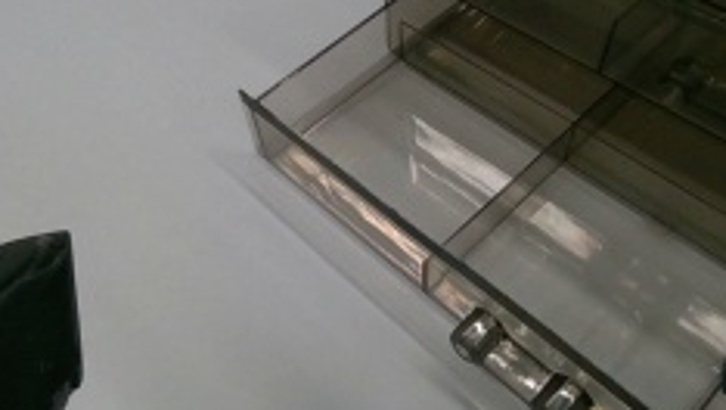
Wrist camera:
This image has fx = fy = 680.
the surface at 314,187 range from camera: 21.4 centimetres
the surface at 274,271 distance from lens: 20.2 centimetres
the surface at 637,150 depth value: 22.2 centimetres
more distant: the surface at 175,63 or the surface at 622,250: the surface at 175,63
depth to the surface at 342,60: 22.9 centimetres
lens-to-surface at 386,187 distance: 21.9 centimetres
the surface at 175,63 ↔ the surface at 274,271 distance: 10.6 centimetres
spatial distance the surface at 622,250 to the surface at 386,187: 7.3 centimetres
